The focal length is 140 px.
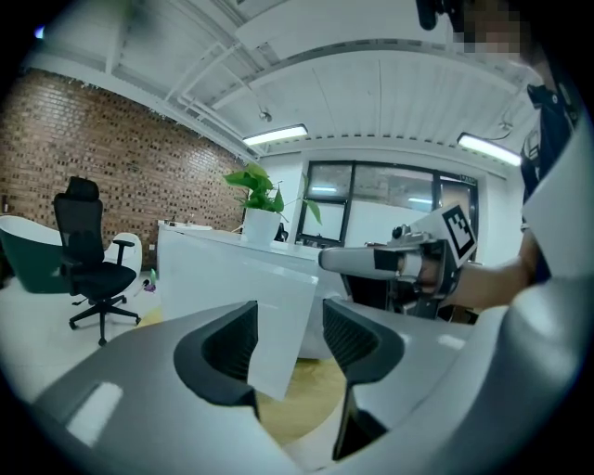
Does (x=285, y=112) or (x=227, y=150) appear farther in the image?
(x=227, y=150)

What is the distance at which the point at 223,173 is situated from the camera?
8.403 feet

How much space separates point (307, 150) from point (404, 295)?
3.04m

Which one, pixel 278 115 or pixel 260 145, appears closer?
pixel 278 115

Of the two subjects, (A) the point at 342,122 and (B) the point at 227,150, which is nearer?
(A) the point at 342,122

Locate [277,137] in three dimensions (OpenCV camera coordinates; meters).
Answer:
(-0.263, -1.547, 1.952)

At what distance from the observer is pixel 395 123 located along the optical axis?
1.50 m

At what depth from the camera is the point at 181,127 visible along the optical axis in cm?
158.3

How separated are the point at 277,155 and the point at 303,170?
79.6 centimetres

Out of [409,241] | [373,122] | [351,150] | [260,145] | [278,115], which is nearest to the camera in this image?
[409,241]

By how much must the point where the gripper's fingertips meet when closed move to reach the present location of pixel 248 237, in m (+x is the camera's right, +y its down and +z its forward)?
(-0.125, -0.049, 0.241)

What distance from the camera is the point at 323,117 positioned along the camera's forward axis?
1828 mm

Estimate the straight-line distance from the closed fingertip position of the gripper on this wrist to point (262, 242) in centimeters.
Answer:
26.2

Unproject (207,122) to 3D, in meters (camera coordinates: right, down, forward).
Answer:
(-1.578, -2.063, 1.914)

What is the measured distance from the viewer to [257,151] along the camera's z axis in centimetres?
274.6

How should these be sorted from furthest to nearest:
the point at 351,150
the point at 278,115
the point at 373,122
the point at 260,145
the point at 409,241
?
1. the point at 260,145
2. the point at 351,150
3. the point at 278,115
4. the point at 373,122
5. the point at 409,241

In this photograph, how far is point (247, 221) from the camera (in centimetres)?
34.5

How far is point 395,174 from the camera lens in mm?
2182

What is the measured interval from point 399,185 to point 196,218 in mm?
3788

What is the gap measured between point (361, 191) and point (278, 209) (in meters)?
2.62

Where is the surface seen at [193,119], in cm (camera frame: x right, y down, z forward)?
(-170.7, -198.5, 166.7)

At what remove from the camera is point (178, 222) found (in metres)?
1.96

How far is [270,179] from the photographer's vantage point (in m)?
3.00

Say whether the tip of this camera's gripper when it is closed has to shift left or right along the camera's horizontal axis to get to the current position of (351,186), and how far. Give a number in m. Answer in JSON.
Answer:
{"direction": "right", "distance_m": 1.099}

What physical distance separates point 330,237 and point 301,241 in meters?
0.62

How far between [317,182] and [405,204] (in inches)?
69.33
